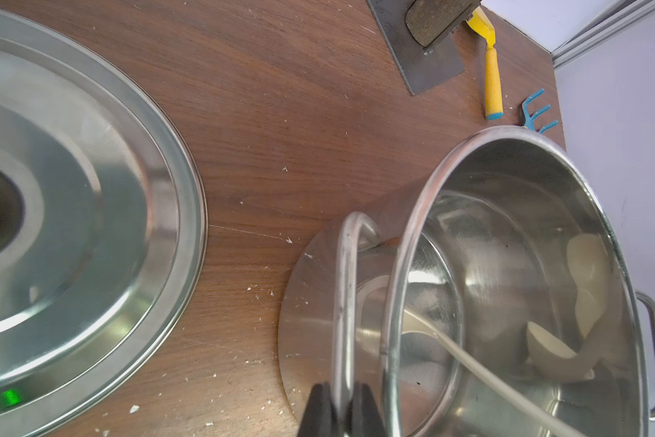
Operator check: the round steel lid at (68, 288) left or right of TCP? left
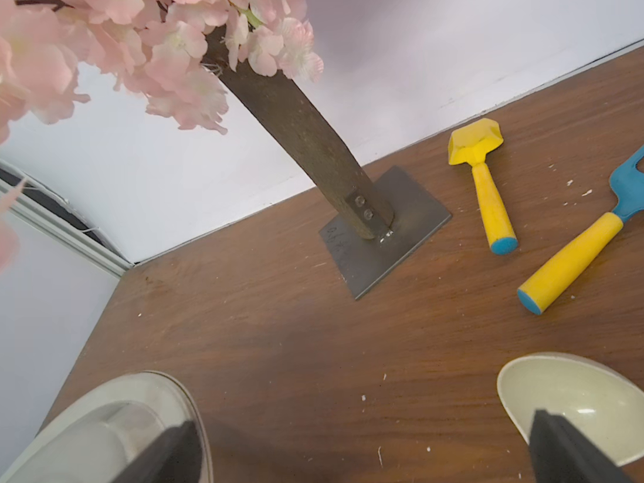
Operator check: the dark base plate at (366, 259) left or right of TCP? right
